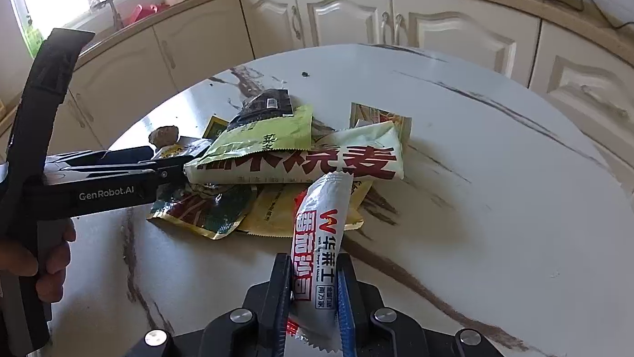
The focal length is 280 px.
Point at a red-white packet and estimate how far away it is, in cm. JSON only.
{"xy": [324, 208], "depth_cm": 11.3}
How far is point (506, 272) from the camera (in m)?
0.13
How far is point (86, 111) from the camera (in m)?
0.85
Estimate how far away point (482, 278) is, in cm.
13.0
